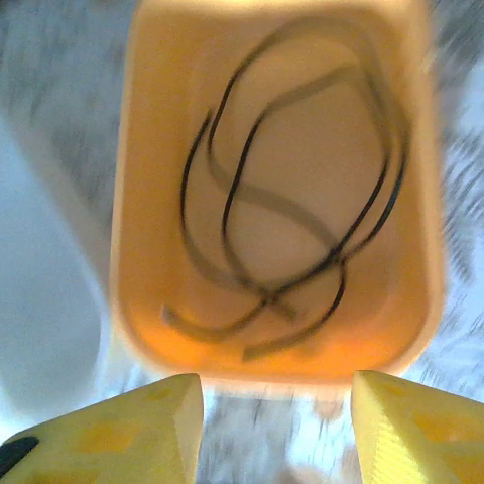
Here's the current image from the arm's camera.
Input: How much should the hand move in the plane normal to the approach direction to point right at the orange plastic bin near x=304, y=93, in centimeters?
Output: Move the gripper 2.2 cm to the right and 5.1 cm up.
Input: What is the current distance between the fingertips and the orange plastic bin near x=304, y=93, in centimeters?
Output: That's about 21.7 cm.
